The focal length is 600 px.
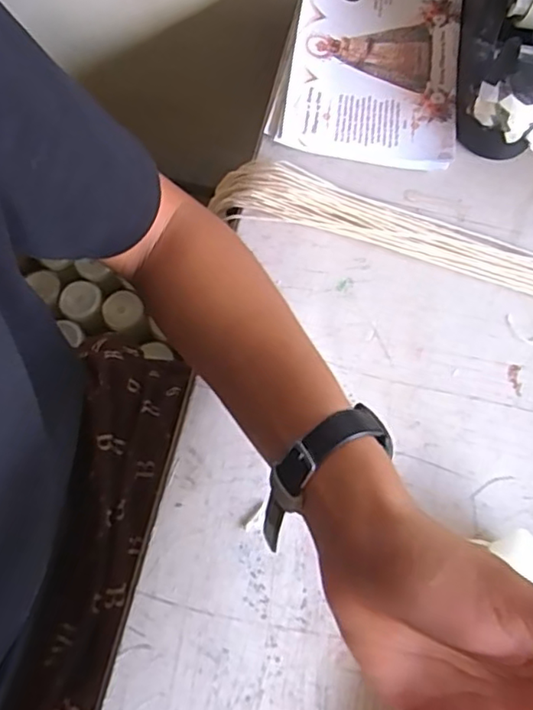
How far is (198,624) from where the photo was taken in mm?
370

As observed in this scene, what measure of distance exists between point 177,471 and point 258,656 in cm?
10.8

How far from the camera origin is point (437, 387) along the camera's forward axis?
1.323 ft

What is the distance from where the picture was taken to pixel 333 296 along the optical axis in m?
0.421

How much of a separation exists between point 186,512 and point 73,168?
21.4 centimetres

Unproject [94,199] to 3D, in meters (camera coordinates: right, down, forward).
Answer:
(-0.089, -0.083, 0.302)

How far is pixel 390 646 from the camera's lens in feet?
0.859

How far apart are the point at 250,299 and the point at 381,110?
231mm

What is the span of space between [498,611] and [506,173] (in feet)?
1.103

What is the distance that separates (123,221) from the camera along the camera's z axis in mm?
327

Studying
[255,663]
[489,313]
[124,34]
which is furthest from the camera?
[124,34]

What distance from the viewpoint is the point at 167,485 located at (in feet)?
1.277

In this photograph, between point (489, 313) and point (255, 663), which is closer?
point (255, 663)

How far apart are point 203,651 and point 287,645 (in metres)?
0.047

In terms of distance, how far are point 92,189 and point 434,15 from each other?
37.5 centimetres

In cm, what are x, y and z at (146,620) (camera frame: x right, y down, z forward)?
(-6.6, 14.1, 37.1)

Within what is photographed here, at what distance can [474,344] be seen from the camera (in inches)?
16.16

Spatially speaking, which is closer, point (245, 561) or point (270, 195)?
point (245, 561)

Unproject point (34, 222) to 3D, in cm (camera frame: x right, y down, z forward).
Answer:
(-11.4, -6.7, 28.9)

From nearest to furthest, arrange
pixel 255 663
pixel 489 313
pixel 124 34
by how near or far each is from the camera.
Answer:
pixel 255 663, pixel 489 313, pixel 124 34

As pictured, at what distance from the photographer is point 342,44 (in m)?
0.477

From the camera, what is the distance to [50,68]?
0.908 ft
